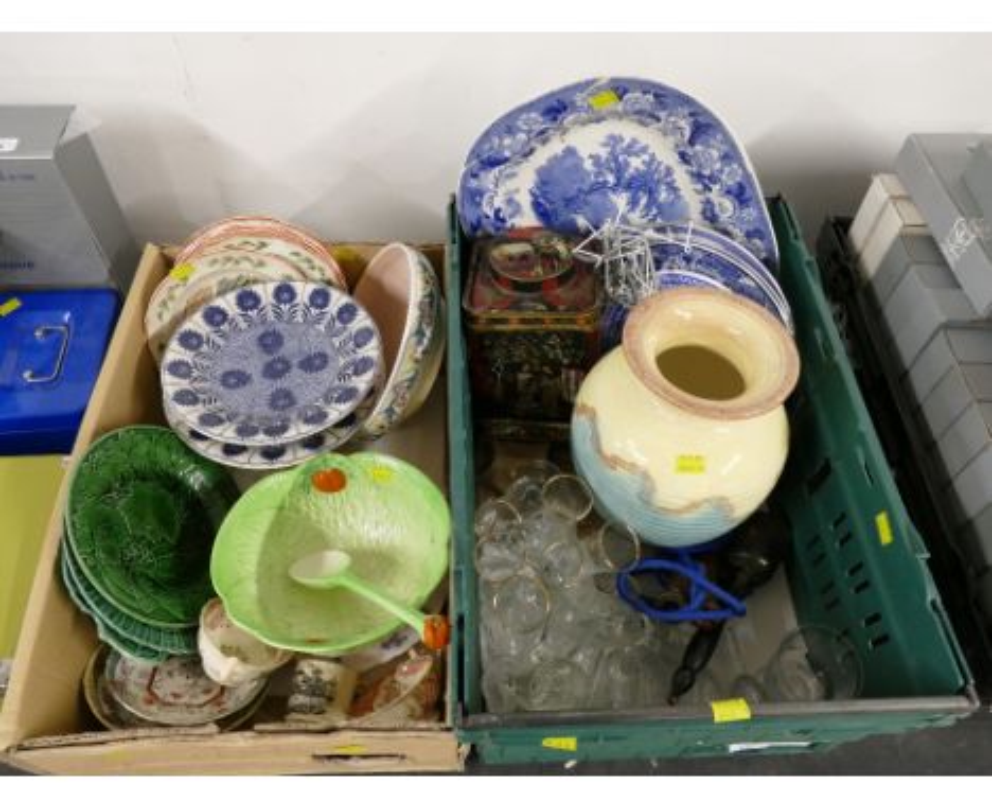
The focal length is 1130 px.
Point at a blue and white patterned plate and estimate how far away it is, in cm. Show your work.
Position in the image: (615, 168)
Endpoints: (467, 160), (755, 177)
Apparent size = sqrt((755 - 467)^2 + (177 - 160)^2) = 289 px
True size ≈ 28.7 cm
Depth = focal length * true size / apparent size = 1130 * 28.7 / 289 = 112.2 cm
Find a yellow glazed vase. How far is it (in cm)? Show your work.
Position in the image: (687, 416)
Endpoints: (641, 535), (734, 295)
Apparent size = sqrt((734 - 641)^2 + (535 - 295)^2) = 257 px
True size ≈ 22.0 cm
Depth = focal length * true size / apparent size = 1130 * 22.0 / 257 = 96.7 cm
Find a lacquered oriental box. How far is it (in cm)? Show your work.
Position in the image: (530, 327)
Endpoints: (524, 431), (535, 230)
Apparent size = sqrt((535 - 524)^2 + (431 - 230)^2) = 201 px
True size ≈ 19.5 cm
Depth = focal length * true size / apparent size = 1130 * 19.5 / 201 = 109.6 cm
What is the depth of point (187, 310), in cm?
119.6
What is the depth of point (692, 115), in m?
1.085
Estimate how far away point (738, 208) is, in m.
1.113
